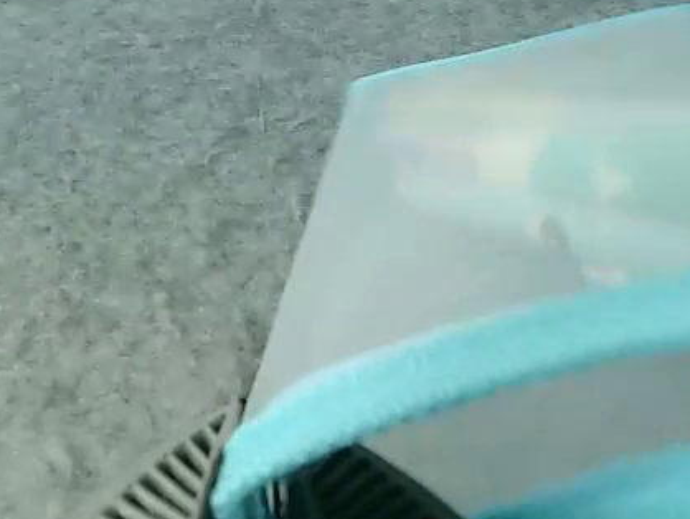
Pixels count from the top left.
(1) depth of the surface at column 35, row 509
A) 8.5 inches
B) 4.2 inches
Solution: A
(2) camera to the surface at column 636, row 369 distance pls
A) 8.2 inches
B) 14.5 inches
C) 25.5 inches
Solution: A
(3) Guess how far the surface at column 463, row 359 is from the lens.
A) 2.2 inches
B) 1.4 inches
C) 5.5 inches
D) 3.5 inches
Solution: D
(4) Would the surface at column 253, row 331 be more than 7.4 inches from the camera in this shot?
A) Yes
B) No
Solution: A
(5) From the camera's point of view, is the surface at column 184, row 339 or the surface at column 322, row 511 farther away?
A) the surface at column 184, row 339
B) the surface at column 322, row 511
Solution: A
(6) Let me know the depth of the surface at column 613, row 37.
A) 48.8 inches
B) 12.7 inches
C) 6.5 inches
D) 24.9 inches
Solution: B
